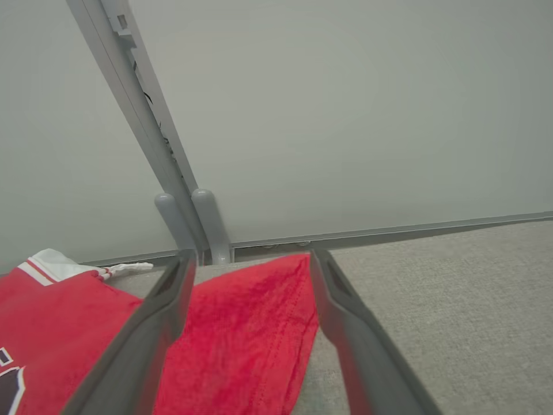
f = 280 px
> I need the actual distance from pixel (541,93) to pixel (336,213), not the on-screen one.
~326 mm
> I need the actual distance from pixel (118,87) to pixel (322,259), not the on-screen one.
~394 mm
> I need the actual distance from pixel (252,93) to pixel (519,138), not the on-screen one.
~410 mm
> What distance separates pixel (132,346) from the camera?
~60 mm
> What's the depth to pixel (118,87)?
~369 mm
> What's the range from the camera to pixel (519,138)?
~462 mm
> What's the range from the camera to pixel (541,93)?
~417 mm
